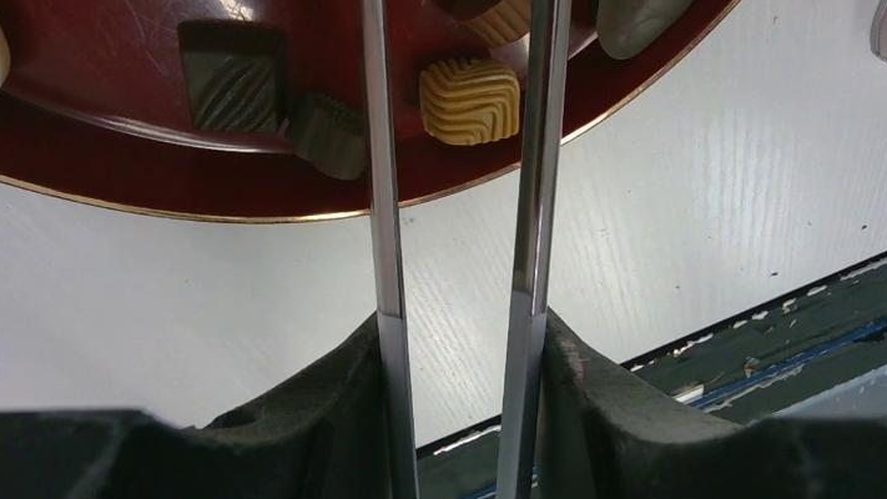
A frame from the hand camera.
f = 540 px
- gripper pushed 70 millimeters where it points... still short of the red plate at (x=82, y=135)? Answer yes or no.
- no
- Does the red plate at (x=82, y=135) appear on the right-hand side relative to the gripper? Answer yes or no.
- no
